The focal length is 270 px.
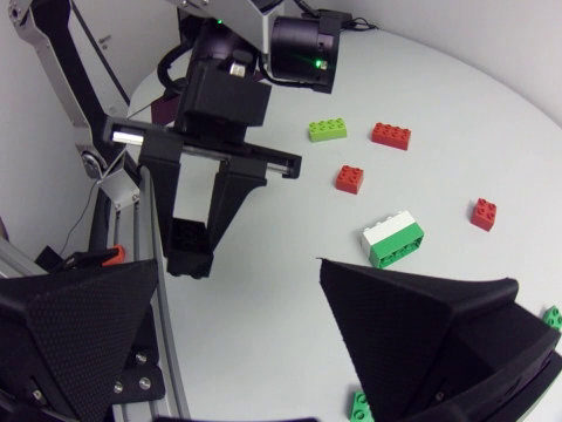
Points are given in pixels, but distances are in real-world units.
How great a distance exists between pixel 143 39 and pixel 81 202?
1693 mm

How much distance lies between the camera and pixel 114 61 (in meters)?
1.95

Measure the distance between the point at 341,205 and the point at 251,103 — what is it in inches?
9.51

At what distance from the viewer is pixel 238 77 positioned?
0.435 feet

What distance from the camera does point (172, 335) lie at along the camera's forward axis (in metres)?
0.28

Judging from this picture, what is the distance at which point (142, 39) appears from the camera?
1950 mm

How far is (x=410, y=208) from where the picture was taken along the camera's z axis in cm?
32.7

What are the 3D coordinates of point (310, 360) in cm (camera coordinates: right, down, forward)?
(3.5, 15.2, 24.2)

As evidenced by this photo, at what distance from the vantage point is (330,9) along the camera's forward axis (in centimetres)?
97.2

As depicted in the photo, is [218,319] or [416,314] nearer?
[416,314]

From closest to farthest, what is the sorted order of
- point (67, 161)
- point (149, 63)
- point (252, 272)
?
point (252, 272) → point (67, 161) → point (149, 63)

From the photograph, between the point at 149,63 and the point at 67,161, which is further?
the point at 149,63

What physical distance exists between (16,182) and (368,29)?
76.10 inches

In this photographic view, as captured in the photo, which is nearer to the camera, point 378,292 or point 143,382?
point 378,292

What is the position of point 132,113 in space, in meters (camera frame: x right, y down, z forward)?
(-0.513, -0.345, 0.788)

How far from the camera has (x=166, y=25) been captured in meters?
1.96

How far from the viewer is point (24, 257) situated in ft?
0.43

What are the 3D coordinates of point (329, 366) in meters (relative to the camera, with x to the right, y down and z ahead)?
(0.054, 0.155, 0.233)

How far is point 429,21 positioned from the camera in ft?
1.88

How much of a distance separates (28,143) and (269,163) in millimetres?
1841

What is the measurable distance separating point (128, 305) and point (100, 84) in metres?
2.88

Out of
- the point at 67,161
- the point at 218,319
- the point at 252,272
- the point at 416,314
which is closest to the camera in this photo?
the point at 416,314

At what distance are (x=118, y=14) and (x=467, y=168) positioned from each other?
2843 mm
